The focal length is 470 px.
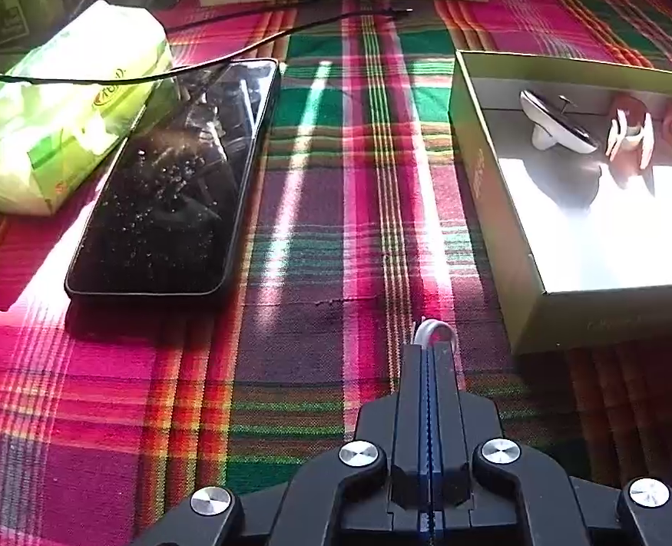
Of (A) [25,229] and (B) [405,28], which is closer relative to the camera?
(A) [25,229]

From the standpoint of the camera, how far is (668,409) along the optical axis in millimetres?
131

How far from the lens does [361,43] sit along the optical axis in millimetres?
293

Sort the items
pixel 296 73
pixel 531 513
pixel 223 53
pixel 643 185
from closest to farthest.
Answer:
1. pixel 531 513
2. pixel 643 185
3. pixel 296 73
4. pixel 223 53

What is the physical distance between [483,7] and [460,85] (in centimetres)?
19.5

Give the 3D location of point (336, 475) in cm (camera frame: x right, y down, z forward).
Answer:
(-0.1, 3.6, 7.9)

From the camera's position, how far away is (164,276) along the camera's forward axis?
17.1 cm

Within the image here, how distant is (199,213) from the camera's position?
0.187 meters

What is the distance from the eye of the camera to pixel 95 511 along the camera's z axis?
0.422 feet

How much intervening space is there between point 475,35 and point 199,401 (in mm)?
289

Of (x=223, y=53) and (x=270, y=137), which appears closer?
(x=270, y=137)

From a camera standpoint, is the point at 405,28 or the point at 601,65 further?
the point at 405,28

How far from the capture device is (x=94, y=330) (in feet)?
0.558

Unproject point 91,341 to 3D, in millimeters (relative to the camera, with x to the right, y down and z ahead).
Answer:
(-97, 28, 167)

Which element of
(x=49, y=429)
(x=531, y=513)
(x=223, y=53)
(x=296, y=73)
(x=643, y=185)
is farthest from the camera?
(x=223, y=53)

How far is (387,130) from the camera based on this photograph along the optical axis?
228 millimetres

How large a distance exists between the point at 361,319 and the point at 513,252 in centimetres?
5.7

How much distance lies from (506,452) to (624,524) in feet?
0.086

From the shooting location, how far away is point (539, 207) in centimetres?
18.9

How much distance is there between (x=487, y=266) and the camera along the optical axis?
0.575ft

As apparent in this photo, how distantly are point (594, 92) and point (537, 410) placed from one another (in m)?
0.181

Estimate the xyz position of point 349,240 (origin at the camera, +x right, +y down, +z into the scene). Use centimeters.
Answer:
(0.5, -1.3, 18.8)

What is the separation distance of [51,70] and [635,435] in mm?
306
